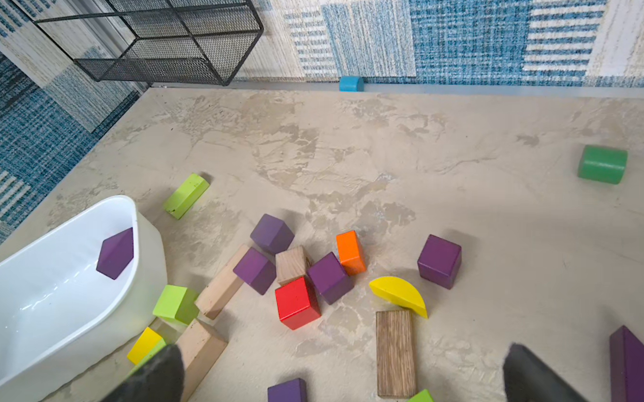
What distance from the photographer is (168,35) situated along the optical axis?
2.059 ft

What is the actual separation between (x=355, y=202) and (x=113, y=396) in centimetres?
31.3

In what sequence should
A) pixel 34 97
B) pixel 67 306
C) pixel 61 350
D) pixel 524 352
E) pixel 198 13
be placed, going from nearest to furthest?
1. pixel 524 352
2. pixel 61 350
3. pixel 67 306
4. pixel 198 13
5. pixel 34 97

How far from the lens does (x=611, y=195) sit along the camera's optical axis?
0.925ft

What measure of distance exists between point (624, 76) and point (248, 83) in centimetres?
57.8

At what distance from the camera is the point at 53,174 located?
0.689m

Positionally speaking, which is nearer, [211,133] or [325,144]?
[325,144]

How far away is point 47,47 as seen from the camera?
64.4cm

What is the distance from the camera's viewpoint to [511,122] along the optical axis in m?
0.362

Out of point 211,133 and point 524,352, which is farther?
point 211,133

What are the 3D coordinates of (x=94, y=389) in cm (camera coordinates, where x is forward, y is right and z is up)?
(36.4, -23.3, -18.1)

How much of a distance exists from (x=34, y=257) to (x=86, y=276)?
5.9 cm

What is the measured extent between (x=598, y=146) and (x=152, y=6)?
70.4 cm

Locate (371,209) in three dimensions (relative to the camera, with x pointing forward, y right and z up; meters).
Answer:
(0.365, 0.057, -0.008)

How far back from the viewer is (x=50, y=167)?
2.242ft

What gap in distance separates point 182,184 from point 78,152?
39.9cm

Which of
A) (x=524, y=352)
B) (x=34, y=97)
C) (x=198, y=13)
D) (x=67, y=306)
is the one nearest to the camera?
(x=524, y=352)

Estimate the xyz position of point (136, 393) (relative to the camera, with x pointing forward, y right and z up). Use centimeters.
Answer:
(8.1, -4.3, -4.2)

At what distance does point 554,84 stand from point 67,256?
662mm

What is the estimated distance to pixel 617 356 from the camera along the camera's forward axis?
21.5 cm

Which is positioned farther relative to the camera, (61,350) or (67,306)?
(67,306)

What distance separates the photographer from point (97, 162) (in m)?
0.626

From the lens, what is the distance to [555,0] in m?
0.328
